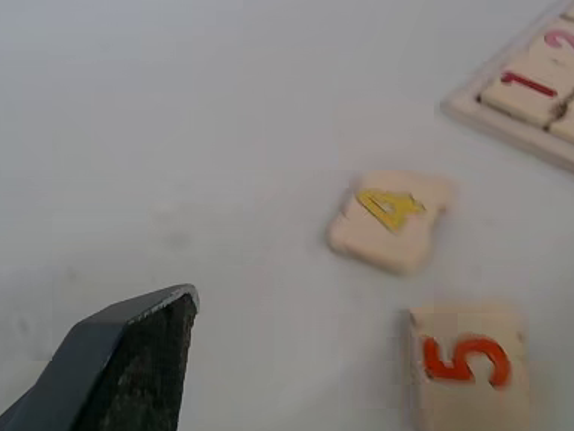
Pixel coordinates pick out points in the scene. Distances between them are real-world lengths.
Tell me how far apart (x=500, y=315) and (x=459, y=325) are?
0.039ft

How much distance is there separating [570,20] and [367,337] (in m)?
0.173

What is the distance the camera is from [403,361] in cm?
14.1

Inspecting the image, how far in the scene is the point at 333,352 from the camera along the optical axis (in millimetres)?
143

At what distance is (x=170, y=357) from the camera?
9.0cm

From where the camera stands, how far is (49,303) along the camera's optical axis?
0.515 feet

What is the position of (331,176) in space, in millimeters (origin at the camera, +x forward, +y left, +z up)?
(186, -14, 12)

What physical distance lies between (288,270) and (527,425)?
0.236 ft

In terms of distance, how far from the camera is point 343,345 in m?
0.145

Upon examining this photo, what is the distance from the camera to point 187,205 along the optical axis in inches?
7.06

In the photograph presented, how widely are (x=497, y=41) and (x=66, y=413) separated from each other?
226 mm

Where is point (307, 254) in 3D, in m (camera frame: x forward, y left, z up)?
(0.165, -0.006, -0.011)

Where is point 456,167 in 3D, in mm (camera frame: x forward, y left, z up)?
(188, -55, 15)

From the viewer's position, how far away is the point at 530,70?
0.211 m

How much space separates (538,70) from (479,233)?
82mm

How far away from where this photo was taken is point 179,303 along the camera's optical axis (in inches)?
3.78

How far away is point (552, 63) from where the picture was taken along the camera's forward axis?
21.4 centimetres

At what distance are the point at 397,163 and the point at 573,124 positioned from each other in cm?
6.2
